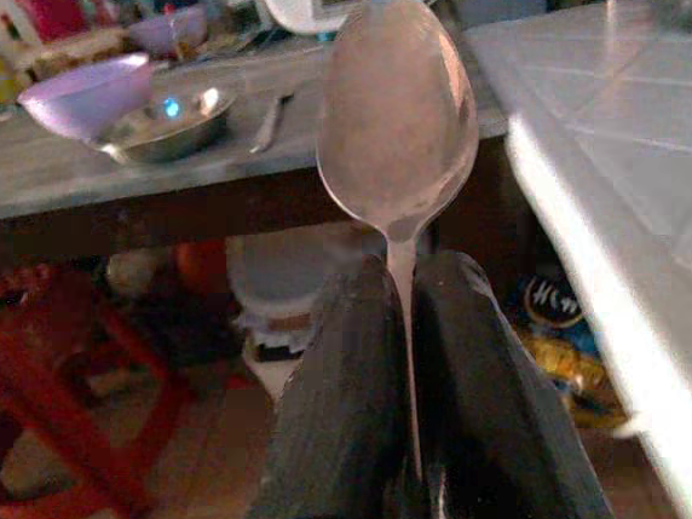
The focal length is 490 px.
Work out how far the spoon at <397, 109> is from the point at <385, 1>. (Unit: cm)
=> 2.8 centimetres
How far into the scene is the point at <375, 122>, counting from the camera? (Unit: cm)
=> 11.7 centimetres
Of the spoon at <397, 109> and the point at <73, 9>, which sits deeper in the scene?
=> the point at <73, 9>
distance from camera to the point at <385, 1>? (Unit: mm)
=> 119 millimetres
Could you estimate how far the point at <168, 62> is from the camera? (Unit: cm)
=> 79.8 centimetres
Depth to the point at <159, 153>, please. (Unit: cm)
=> 44.5 centimetres
